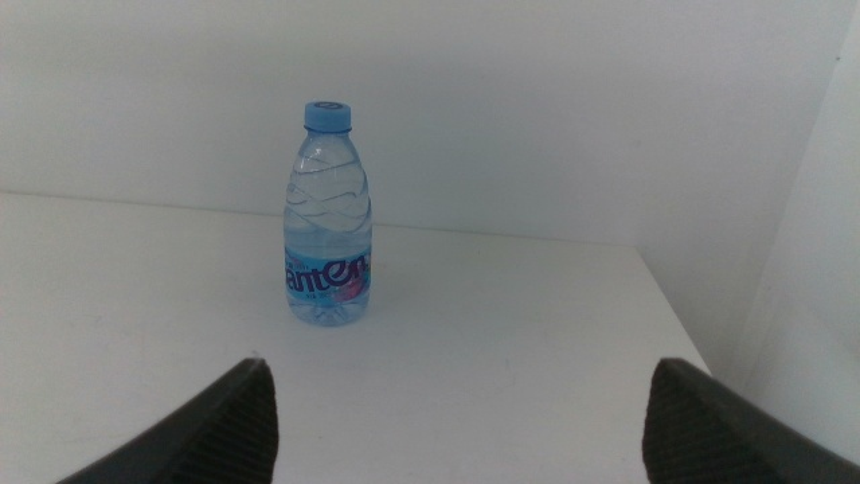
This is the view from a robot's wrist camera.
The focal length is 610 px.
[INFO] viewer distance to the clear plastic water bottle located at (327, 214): 42.8 cm
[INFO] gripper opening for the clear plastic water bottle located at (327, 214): 6.4 cm
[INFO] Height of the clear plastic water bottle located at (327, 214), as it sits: 16.2 cm
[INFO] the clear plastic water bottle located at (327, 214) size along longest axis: 16.6 cm
